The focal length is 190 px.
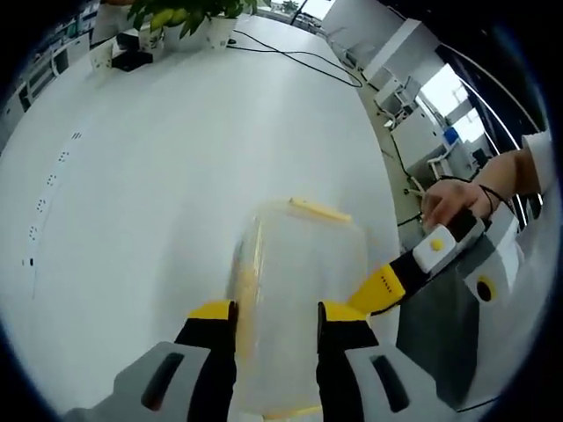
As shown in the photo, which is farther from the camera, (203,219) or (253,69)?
(253,69)

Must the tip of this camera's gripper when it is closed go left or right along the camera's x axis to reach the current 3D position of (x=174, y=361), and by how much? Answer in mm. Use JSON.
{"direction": "left", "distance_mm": 35}

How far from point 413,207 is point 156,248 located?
2411mm

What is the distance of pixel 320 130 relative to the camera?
31.9 centimetres

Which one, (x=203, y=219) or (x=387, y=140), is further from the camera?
(x=387, y=140)

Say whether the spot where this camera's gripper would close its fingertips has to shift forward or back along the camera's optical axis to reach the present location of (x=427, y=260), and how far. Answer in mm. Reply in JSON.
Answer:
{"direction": "back", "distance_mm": 29}

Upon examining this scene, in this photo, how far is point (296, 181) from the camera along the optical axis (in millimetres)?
252

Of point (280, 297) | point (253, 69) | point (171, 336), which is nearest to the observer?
point (171, 336)

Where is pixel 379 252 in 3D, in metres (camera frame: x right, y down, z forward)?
(0.166, 0.056, 0.269)

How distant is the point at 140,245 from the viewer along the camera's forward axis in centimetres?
15.2

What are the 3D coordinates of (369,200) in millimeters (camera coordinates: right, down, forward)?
(163, -31, 301)

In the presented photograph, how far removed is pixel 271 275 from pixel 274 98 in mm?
314

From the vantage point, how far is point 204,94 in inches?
9.91

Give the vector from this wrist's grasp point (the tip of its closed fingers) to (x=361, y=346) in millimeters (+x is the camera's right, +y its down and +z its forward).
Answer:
(37, 3, -67)

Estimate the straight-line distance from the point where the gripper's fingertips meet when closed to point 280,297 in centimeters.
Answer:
7.5

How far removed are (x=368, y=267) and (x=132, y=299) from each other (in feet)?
1.003

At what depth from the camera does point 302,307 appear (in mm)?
194

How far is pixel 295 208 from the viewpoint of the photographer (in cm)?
23.5

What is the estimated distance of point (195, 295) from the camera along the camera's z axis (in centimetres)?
15.9

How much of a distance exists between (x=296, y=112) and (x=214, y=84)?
0.559 feet

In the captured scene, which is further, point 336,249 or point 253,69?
point 253,69

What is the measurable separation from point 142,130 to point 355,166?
36.4cm

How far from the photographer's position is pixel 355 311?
0.298ft

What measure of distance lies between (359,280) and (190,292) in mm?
216

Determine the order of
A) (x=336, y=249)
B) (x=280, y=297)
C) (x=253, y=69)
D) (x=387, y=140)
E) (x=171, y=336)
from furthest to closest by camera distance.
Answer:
(x=387, y=140) > (x=253, y=69) > (x=336, y=249) > (x=280, y=297) > (x=171, y=336)

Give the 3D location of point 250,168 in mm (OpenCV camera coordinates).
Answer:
(-36, -64, 232)

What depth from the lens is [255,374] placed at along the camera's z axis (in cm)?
14.7
